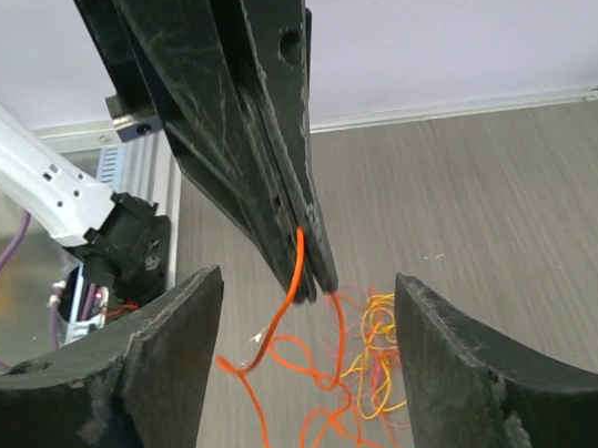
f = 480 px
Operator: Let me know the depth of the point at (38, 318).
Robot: 59.8 cm
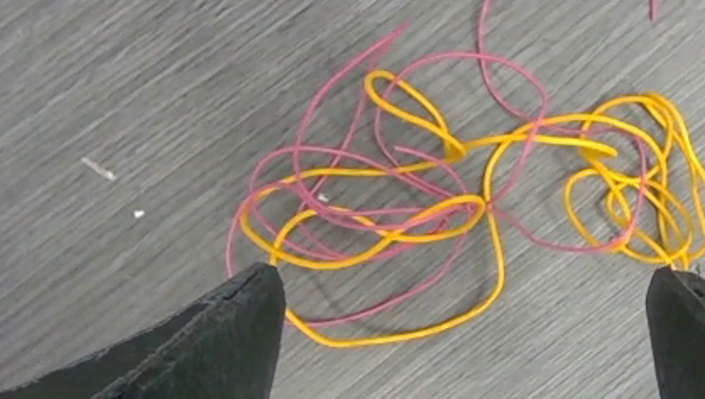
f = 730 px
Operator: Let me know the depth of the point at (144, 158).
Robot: 24.0 cm
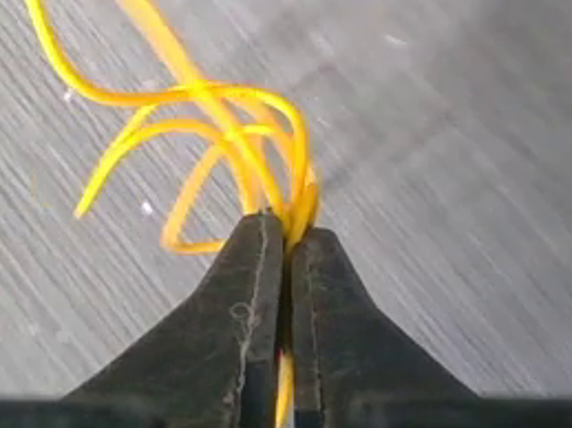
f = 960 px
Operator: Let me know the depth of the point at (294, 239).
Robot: 13.7 cm
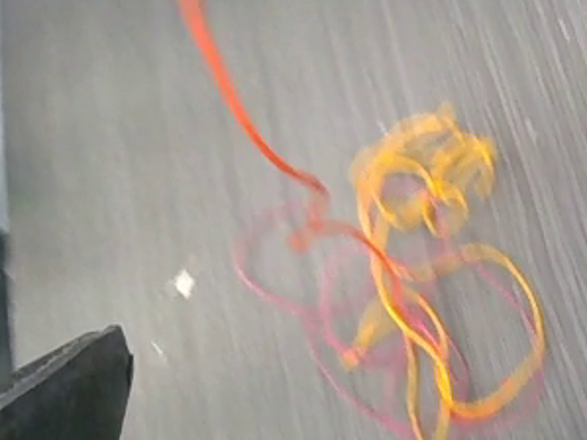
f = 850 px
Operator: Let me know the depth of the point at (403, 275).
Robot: 40.3 cm
